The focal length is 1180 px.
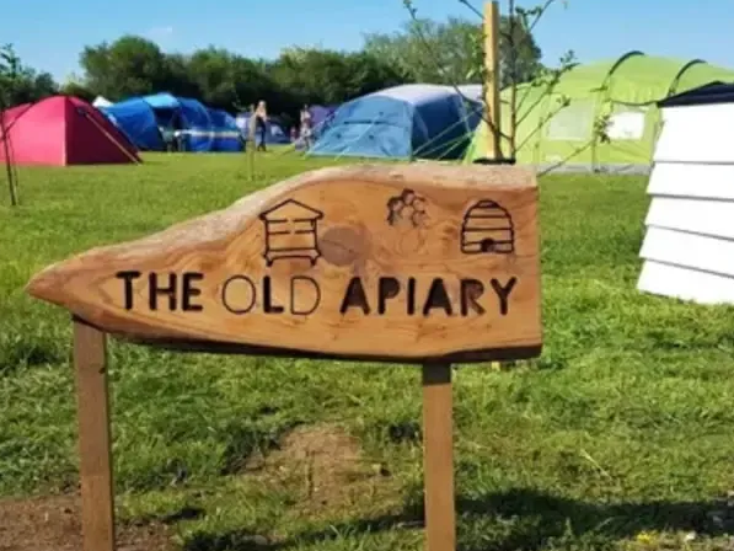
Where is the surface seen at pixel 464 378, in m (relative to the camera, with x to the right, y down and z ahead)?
(0.49, 0.52, 5.99)

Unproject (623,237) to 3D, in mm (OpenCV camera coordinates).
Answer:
(2460, -362, 11351)

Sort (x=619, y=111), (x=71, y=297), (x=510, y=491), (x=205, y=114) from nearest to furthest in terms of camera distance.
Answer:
(x=71, y=297) < (x=510, y=491) < (x=619, y=111) < (x=205, y=114)

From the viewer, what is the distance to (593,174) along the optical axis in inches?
920

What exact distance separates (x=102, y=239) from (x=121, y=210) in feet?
11.2

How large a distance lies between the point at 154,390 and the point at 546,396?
1.88 m

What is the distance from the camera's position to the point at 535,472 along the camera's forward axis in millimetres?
4521

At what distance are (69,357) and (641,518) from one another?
3471 millimetres

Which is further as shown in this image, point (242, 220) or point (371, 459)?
point (371, 459)

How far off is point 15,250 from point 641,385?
6.75 m

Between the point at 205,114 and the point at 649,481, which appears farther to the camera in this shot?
the point at 205,114

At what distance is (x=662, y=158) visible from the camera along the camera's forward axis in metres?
8.52

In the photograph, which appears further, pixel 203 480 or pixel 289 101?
pixel 289 101

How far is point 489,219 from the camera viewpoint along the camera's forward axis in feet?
11.8

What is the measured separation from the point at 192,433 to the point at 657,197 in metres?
4.74

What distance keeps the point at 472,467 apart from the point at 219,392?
5.37ft

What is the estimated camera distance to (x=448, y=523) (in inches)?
143

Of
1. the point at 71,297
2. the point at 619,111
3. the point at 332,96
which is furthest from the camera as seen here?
the point at 332,96

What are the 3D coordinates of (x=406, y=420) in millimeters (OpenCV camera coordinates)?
(170, 627, 5174)

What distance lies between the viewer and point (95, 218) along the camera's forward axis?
45.7ft

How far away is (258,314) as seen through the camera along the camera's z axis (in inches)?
141

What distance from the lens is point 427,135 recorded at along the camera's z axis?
31.7m

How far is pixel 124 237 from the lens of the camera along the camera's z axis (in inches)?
464
